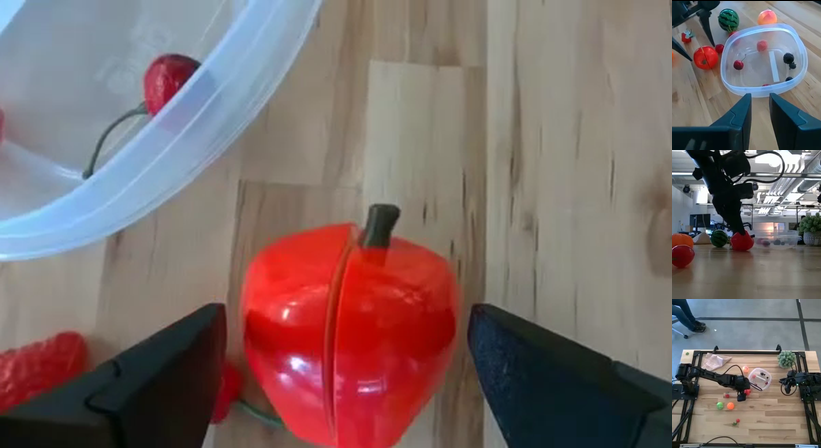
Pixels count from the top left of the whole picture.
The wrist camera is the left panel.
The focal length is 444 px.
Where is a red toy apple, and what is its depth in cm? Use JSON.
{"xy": [347, 335], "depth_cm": 10.1}
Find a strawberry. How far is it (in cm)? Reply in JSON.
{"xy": [21, 372], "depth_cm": 12.2}
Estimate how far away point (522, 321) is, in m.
0.096
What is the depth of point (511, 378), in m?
0.089
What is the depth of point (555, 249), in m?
0.153
